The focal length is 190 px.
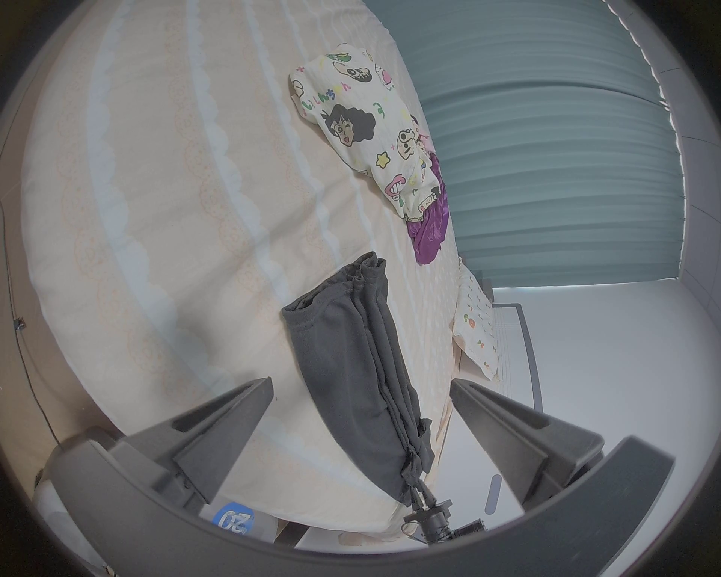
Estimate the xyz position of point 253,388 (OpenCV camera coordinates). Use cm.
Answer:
(-4.7, 4.4, 7.4)

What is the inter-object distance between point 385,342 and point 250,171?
213 millimetres

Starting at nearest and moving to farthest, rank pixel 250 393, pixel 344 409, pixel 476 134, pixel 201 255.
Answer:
pixel 250 393
pixel 201 255
pixel 344 409
pixel 476 134

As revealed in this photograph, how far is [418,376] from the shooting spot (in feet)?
1.345

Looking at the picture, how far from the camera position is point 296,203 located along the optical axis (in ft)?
0.507

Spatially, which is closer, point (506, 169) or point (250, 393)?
point (250, 393)

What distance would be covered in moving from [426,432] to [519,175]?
65.95 inches

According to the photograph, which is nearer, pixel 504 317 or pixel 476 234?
pixel 504 317

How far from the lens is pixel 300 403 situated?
14.5cm

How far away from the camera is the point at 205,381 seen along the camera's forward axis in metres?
0.089

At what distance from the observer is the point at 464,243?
154.0 cm

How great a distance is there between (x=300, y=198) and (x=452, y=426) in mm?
997

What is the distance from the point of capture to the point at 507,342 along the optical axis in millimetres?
986

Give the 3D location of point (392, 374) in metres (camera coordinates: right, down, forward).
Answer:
(0.044, 0.113, 0.244)

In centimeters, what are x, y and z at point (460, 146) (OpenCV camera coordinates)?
(74.0, -104.8, 113.8)

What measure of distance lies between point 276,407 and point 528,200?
5.932 ft

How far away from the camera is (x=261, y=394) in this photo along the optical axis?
7.9cm

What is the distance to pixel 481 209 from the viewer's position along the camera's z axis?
1316mm

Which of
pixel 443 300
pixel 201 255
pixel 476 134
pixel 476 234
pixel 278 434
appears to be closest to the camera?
pixel 201 255

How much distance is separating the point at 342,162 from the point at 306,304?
175mm

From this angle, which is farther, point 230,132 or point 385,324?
point 385,324

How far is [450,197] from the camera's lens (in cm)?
138.2

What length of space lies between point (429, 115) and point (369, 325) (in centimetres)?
167.4
